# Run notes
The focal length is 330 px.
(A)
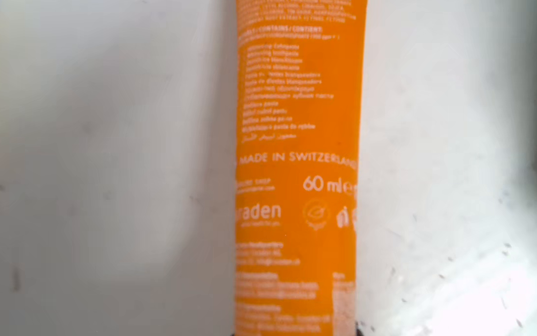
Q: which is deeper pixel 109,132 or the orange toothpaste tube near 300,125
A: It would be pixel 109,132.
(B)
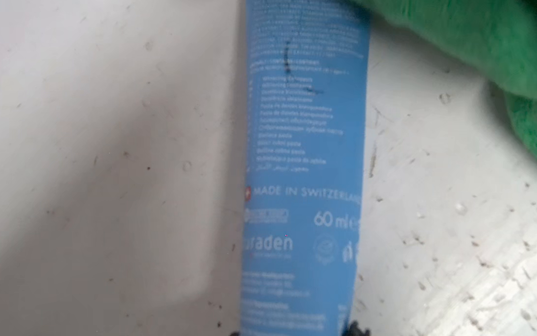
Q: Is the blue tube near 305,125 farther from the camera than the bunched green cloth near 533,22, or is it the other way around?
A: The blue tube is farther.
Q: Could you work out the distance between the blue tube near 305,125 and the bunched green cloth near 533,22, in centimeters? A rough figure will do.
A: Best guess: 6 centimeters.
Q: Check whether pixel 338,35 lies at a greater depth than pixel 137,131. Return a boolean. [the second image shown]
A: False
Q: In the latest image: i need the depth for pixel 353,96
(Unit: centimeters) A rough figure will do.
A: About 10 centimeters from the camera.
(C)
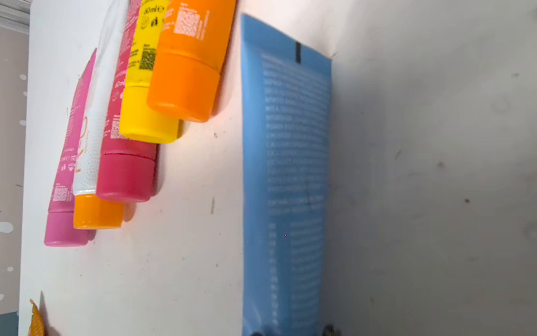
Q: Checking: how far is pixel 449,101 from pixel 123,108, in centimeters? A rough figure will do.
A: ~15 centimeters
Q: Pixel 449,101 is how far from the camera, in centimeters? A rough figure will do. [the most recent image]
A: 8 centimeters or so.
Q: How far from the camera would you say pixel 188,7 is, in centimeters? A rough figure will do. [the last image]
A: Roughly 14 centimeters.
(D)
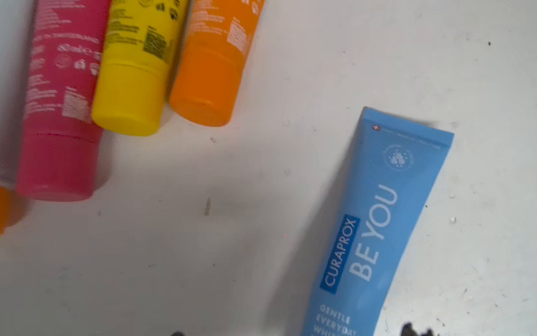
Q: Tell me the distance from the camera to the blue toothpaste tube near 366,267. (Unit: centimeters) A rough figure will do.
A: Its depth is about 14 centimeters.
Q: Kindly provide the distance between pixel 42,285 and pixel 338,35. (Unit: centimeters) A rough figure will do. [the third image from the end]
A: roughly 13 centimeters
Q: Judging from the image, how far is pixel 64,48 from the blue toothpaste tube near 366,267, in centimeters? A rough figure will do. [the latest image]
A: My estimate is 16 centimeters.
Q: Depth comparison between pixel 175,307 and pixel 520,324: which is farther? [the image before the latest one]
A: Pixel 175,307 lies farther out.
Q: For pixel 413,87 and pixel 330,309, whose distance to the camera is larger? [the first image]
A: That would be pixel 413,87.
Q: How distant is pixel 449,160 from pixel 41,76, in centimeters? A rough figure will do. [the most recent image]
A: My estimate is 20 centimeters.
